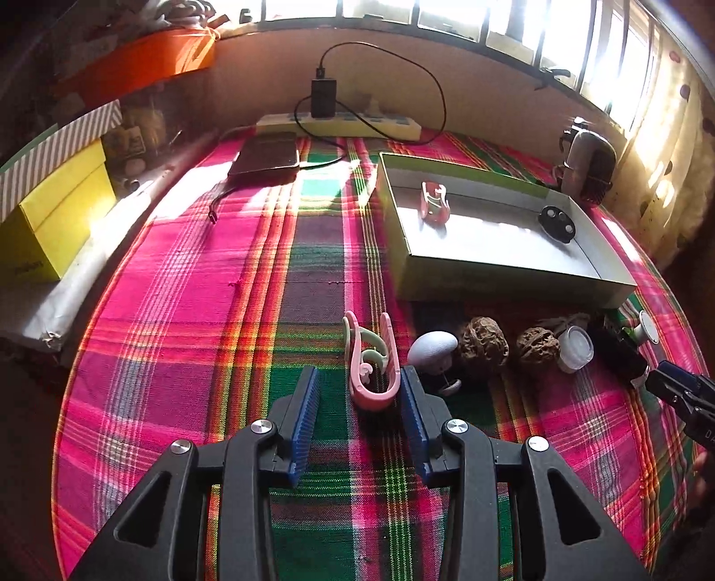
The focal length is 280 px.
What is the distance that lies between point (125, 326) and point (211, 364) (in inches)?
3.04

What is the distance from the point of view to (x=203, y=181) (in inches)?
9.74

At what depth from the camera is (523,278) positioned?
0.476 ft

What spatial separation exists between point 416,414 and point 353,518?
0.184 ft

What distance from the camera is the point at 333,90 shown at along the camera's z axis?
0.322 metres

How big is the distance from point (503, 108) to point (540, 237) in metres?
0.405

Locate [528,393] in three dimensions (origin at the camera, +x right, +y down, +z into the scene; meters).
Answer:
(0.097, 0.051, 0.129)

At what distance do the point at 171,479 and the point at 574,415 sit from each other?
0.195 meters

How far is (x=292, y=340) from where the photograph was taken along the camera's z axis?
141mm

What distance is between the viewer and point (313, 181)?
250 mm

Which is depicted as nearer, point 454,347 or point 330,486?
point 330,486

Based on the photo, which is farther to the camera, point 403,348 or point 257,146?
point 257,146

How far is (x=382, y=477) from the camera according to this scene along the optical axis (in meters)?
0.101

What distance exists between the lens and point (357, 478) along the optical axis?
3.96 inches

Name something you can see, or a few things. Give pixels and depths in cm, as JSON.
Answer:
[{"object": "power strip", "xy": [339, 123], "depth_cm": 34.7}, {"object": "black charger", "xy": [324, 97], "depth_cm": 32.9}, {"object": "pink clip", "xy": [371, 362], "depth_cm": 12.8}]

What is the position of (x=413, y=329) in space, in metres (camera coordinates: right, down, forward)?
(0.031, 0.014, 0.151)

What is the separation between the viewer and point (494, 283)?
15.0 cm

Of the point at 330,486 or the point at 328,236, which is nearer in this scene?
the point at 330,486
